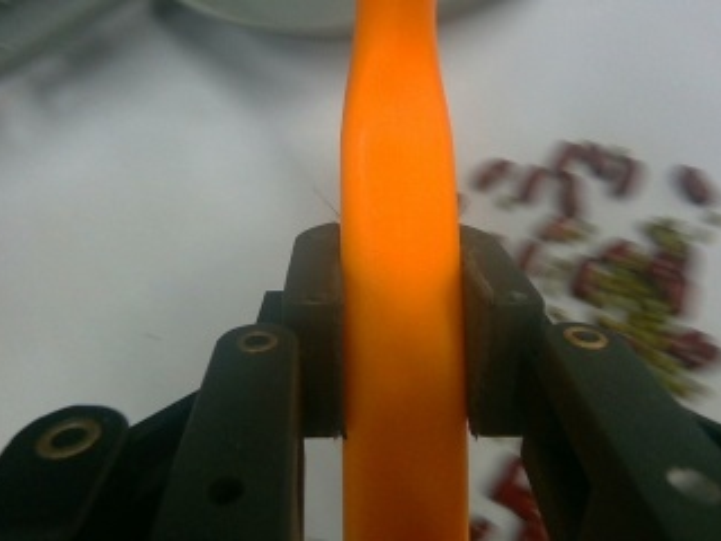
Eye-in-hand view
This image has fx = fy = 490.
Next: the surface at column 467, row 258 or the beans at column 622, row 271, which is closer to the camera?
The surface at column 467, row 258
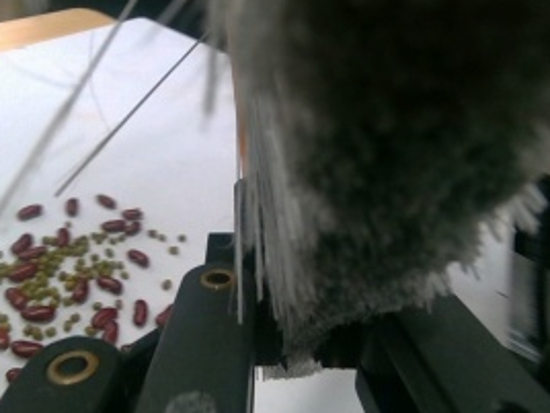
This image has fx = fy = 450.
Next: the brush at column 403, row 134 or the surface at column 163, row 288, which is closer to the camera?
The brush at column 403, row 134
